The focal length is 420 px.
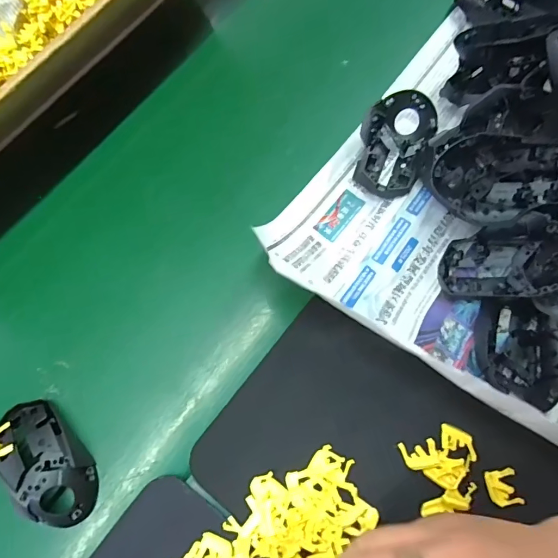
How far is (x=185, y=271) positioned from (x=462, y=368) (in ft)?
0.971

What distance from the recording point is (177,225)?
46.9cm

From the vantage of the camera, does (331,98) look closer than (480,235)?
No

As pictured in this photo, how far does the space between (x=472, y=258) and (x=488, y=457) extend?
0.187m

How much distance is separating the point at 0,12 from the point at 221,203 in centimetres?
30.6

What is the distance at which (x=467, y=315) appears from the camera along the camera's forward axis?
412mm

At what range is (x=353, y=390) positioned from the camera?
0.401 meters

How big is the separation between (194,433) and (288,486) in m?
0.098

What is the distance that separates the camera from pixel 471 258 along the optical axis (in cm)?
42.1

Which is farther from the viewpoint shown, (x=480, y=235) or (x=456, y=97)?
(x=456, y=97)

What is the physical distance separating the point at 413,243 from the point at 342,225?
0.073m

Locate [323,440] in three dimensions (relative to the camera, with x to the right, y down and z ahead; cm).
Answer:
(4.2, 15.4, 39.3)

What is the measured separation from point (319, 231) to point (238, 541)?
294 millimetres

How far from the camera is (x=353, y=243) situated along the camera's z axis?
428mm

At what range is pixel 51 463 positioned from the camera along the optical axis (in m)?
0.350

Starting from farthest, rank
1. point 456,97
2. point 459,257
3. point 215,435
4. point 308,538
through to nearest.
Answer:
point 456,97 → point 459,257 → point 215,435 → point 308,538

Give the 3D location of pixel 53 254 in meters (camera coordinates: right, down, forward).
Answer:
(-0.231, -0.025, 0.426)

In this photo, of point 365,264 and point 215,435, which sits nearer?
point 215,435

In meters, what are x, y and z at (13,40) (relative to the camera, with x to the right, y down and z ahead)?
(-0.297, -0.265, 0.477)

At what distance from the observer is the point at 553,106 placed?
0.398m

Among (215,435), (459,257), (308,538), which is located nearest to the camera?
(308,538)

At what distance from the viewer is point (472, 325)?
0.407 metres

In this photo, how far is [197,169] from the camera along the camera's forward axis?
1.581 feet
